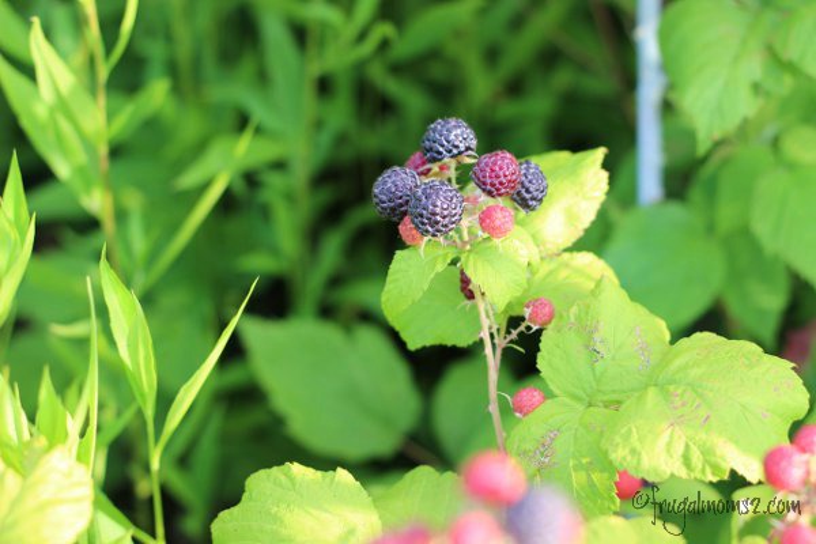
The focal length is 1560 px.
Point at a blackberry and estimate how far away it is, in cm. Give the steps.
Position in the image: (448, 139)
Opposite edges: (422, 146), (475, 133)
Size in pixels = sqrt((475 - 422)^2 + (146 - 133)^2) = 55 px
Real size: about 1.3 cm
Distance from the camera = focal length * real size / size in pixels = 1560 * 1.3 / 55 = 36.9 cm
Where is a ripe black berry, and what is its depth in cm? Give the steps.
Position in the image: (435, 208)
Opposite edges: (419, 231), (452, 187)
Size in pixels = sqrt((452 - 419)^2 + (231 - 187)^2) = 55 px
Real size: about 1.3 cm
Distance from the camera = focal length * real size / size in pixels = 1560 * 1.3 / 55 = 36.9 cm
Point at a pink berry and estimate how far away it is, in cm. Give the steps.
Position in the image: (494, 478)
Opposite edges: (464, 468), (525, 490)
Size in pixels = sqrt((525 - 464)^2 + (490 - 468)^2) = 65 px
Real size: about 1.2 cm
Distance from the camera = focal length * real size / size in pixels = 1560 * 1.2 / 65 = 28.8 cm
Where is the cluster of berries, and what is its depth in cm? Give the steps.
Position in the image: (441, 192)
Opposite edges: (371, 193), (546, 178)
Size in pixels = sqrt((546 - 371)^2 + (193 - 178)^2) = 176 px
Real size: about 4.2 cm
Distance from the camera = focal length * real size / size in pixels = 1560 * 4.2 / 176 = 37.2 cm
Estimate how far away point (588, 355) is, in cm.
38.3
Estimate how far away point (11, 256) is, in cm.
37.1
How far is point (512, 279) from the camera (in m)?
0.367
